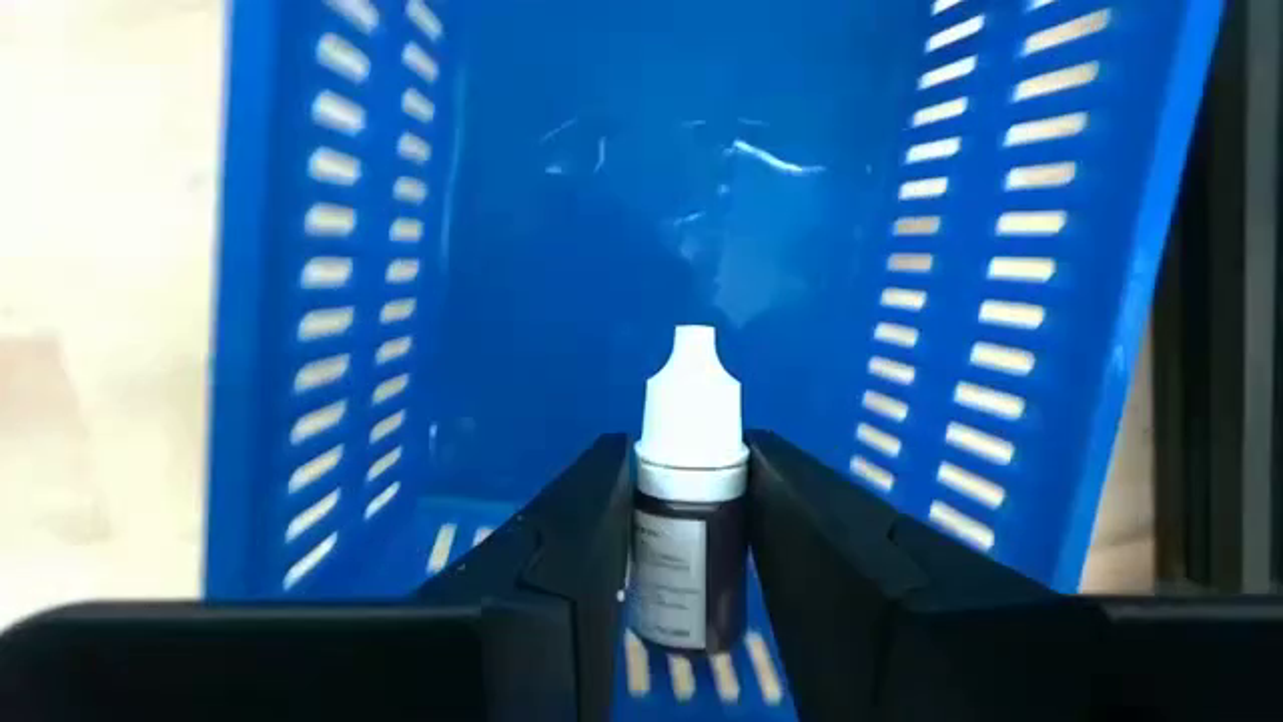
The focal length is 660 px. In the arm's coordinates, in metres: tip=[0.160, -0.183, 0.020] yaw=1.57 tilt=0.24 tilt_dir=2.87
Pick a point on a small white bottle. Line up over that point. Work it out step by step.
Small white bottle: at (692, 452)
Spot straight below the gripper: (698, 472)
Error right in the picture ~ -0.004 m
Error up in the picture ~ 0.007 m
Picture right, in the arm's axes = (cos(yaw), sin(yaw)) = (cos(1.57), sin(1.57)) = (0.001, 1.000)
Picture up, in the arm's axes = (-sin(yaw), cos(yaw)) = (-1.000, 0.001)
Move = error right * picture right + error up * picture up = -0.004 * (0.001, 1.000) + 0.007 * (-1.000, 0.001) = (-0.007, -0.004) m
Goal = tip + move = (0.160, -0.183) + (-0.007, -0.004) = (0.153, -0.187) m
Length of the move = sqrt((-0.007)**2 + (-0.004)**2) = 0.008 m
Lined up to begin with (within 0.02 m)? 0.008 < 0.02, so yes
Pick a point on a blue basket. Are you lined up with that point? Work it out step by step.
Blue basket: at (484, 147)
Spot straight below the gripper: (698, 472)
Error right in the picture ~ -0.039 m
Error up in the picture ~ 0.057 m
Picture right, in the arm's axes = (cos(yaw), sin(yaw)) = (cos(1.57), sin(1.57)) = (0.001, 1.000)
Picture up, in the arm's axes = (-sin(yaw), cos(yaw)) = (-1.000, 0.001)
Move = error right * picture right + error up * picture up = -0.039 * (0.001, 1.000) + 0.057 * (-1.000, 0.001) = (-0.057, -0.039) m
Goal = tip + move = (0.160, -0.183) + (-0.057, -0.039) = (0.103, -0.222) m
Length of the move = sqrt((-0.057)**2 + (-0.039)**2) = 0.069 m
Lined up (within 0.02 m)? 0.069 >= 0.02, so no
